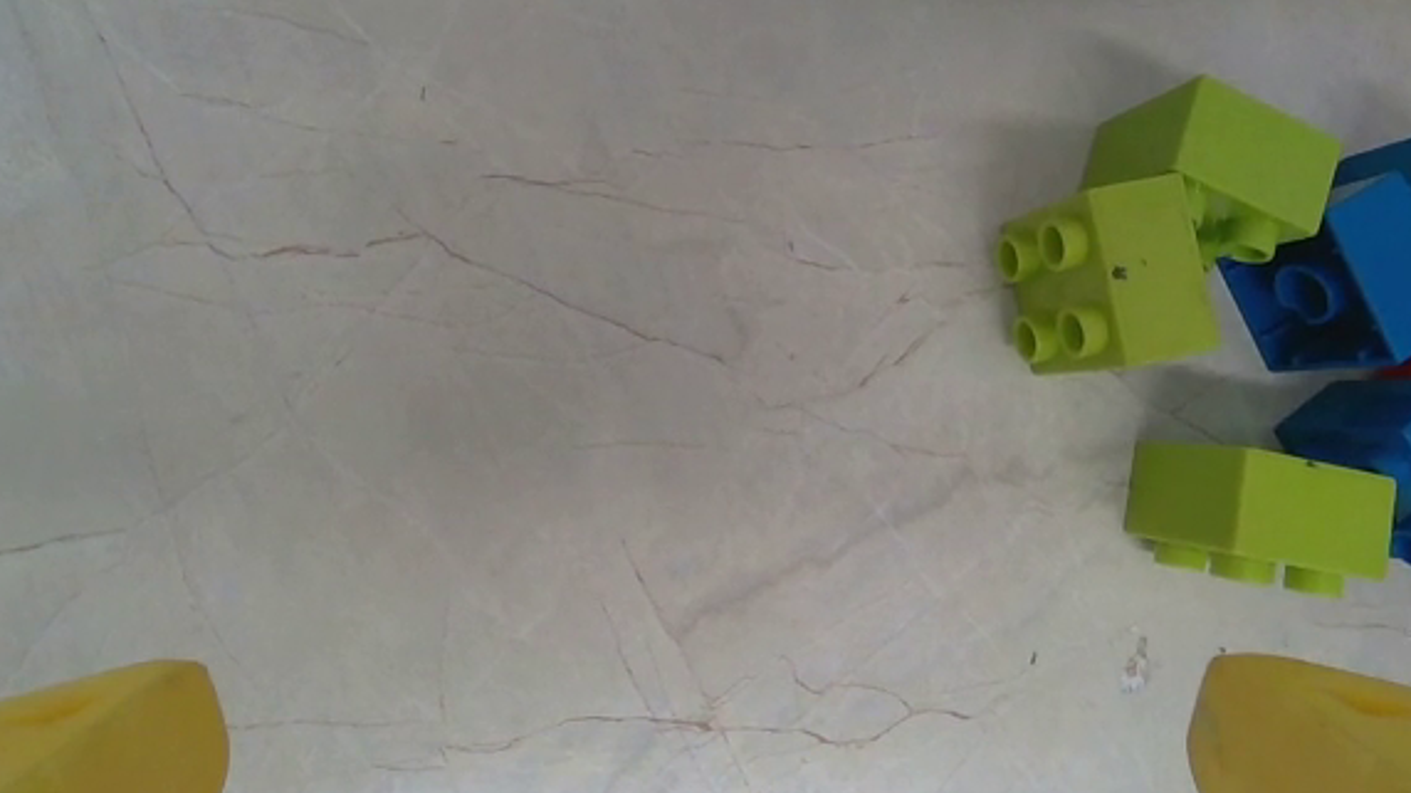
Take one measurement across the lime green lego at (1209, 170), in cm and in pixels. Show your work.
Actual size ≈ 4.4 cm
Endpoints: (1105, 121), (1321, 224)
Size in pixels = √((1321 - 1105)² + (224 - 121)²) = 239 px
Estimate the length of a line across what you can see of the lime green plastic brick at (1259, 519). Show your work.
Actual size ≈ 2.3 cm
Endpoints: (1248, 582), (1271, 453)
Size in pixels = √((1271 - 1248)² + (582 - 453)²) = 131 px
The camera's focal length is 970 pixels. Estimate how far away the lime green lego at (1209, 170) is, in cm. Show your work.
Depth = focal length · actual size / size in pixels = 970 · 4.4 / 239 = 17.9 cm
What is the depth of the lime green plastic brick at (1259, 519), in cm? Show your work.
Depth = focal length · actual size / size in pixels = 970 · 2.3 / 131 = 17.0 cm
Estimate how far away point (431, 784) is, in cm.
16.7
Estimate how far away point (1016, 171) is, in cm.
19.8
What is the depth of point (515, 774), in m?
0.170
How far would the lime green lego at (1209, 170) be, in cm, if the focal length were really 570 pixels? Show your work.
Depth = focal length · actual size / size in pixels = 570 · 4.4 / 239 = 10.5 cm
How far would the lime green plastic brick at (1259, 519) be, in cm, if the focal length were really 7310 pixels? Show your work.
Depth = focal length · actual size / size in pixels = 7310 · 2.3 / 131 = 128.3 cm
